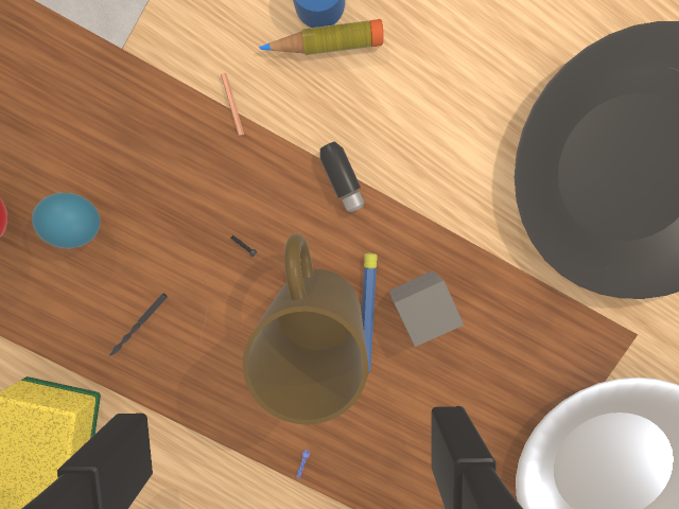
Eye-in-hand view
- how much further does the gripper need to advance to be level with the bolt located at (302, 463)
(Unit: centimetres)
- 22 cm
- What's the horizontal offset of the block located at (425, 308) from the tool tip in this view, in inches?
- right: 3 in
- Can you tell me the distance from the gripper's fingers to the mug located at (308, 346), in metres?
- 0.22 m
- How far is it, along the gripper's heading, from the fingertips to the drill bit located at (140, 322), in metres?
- 0.21 m
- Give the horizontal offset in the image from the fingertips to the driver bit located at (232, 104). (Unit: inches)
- left: 3 in
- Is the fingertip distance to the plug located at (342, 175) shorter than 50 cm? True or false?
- true
